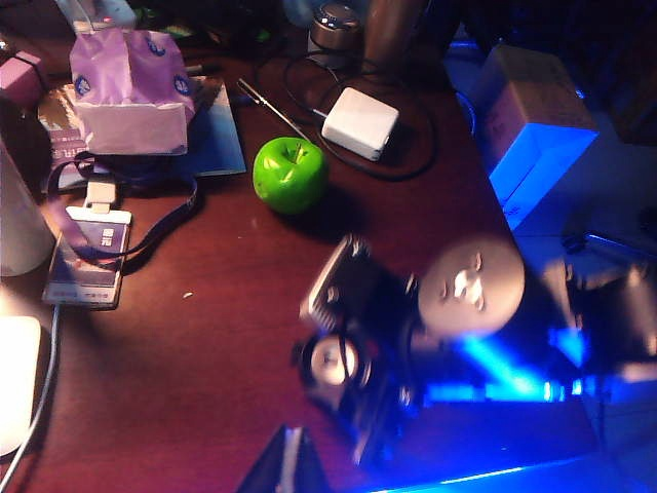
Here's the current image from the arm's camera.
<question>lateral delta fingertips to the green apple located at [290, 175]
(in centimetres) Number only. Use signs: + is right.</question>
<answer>-4.2</answer>
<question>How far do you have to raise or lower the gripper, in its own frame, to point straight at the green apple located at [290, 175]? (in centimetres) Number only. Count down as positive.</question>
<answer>8.2</answer>
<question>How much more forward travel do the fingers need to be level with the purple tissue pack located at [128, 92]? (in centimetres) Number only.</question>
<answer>39.1</answer>
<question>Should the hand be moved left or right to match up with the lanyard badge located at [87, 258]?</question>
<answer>left</answer>
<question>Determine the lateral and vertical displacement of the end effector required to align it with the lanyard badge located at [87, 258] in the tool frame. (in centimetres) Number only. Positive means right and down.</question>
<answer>(-22.8, 14.3)</answer>
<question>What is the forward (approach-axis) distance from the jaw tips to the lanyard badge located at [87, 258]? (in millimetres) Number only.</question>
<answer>314</answer>
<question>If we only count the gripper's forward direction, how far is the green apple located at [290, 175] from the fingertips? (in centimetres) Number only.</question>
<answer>37.6</answer>
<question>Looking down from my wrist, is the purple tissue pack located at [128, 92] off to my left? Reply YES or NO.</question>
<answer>YES</answer>
